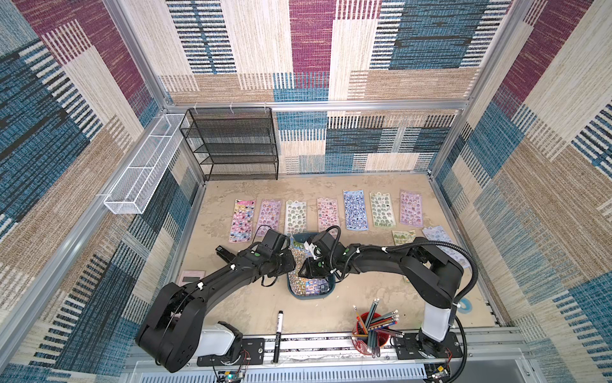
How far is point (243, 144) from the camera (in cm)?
112.0
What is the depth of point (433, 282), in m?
0.486
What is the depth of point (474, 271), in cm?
47.1
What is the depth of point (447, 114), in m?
1.019
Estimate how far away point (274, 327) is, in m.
0.790
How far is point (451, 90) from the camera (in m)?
0.941
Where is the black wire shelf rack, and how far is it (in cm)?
(225, 143), 112.1 cm
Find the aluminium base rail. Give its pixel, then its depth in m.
(337, 353), 0.751 m
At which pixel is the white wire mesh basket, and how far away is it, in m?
(135, 188), 0.728 m
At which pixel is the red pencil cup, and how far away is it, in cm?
(371, 332), 72.4 cm
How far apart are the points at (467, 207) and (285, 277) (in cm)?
80.5
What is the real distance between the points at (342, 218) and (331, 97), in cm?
50.0
